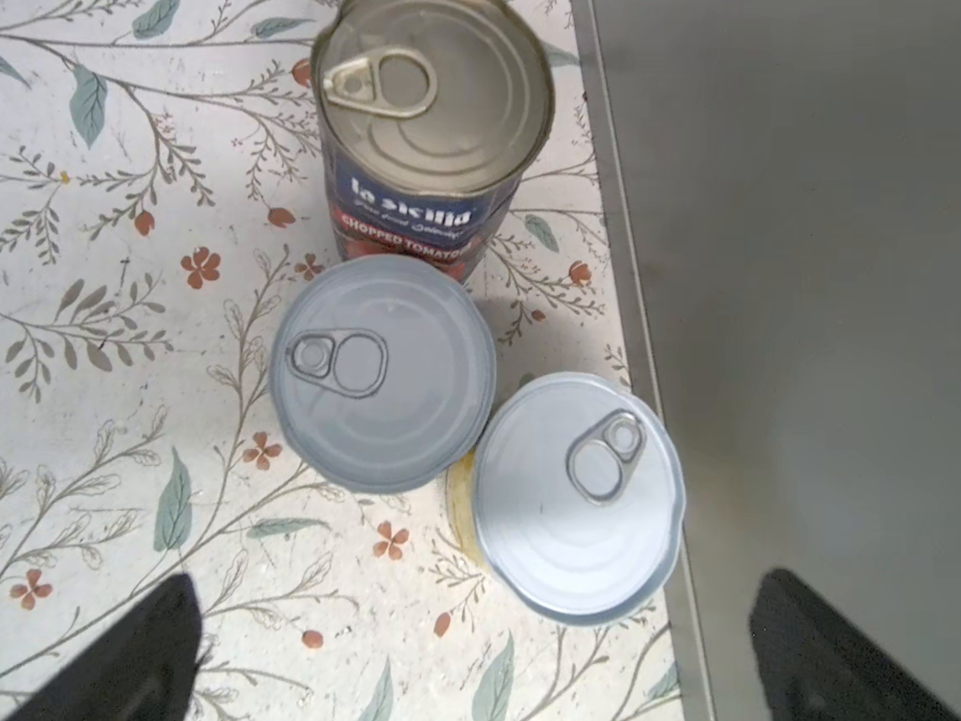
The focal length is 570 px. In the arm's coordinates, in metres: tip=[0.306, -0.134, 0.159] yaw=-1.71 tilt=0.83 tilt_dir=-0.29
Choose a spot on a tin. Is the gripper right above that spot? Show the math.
Tin: pixel (383, 359)
Where the gripper would land: (410, 548)
Offset right in the picture ≈ -0.015 m
Offset up in the picture ≈ 0.057 m
Picture right, in the arm's axes = (cos(yaw), sin(yaw)) = (cos(-1.71), sin(-1.71)) = (-0.139, -0.990)
Picture up, in the arm's axes = (-sin(yaw), cos(yaw)) = (0.990, -0.139)
Move = offset right × picture right + offset up × picture up = -0.015 × (-0.139, -0.990) + 0.057 × (0.990, -0.139) = (0.059, 0.007) m
Goal = tip + move = (0.306, -0.134) + (0.059, 0.007) = (0.365, -0.127) m
Distance to move = √(0.059² + 0.007²) = 0.059 m
Lined up (within 0.02 m)? 0.059 ≥ 0.02, so no
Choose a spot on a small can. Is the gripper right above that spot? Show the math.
Small can: pixel (434, 83)
Where the gripper would land: (410, 548)
Offset right in the picture ≈ -0.005 m (measured in the arm's xy plane; from this camera angle, the point appears right of the landing spot)
Offset up in the picture ≈ 0.127 m
Picture right, in the arm's axes = (cos(yaw), sin(yaw)) = (cos(-1.71), sin(-1.71)) = (-0.139, -0.990)
Picture up, in the arm's axes = (-sin(yaw), cos(yaw)) = (0.990, -0.139)
Move = offset right × picture right + offset up × picture up = -0.005 × (-0.139, -0.990) + 0.127 × (0.990, -0.139) = (0.126, -0.013) m
Goal = tip + move = (0.306, -0.134) + (0.126, -0.013) = (0.432, -0.147) m
Distance to move = √(0.126² + (-0.013)²) = 0.127 m
Lined up (within 0.02 m)? 0.127 ≥ 0.02, so no
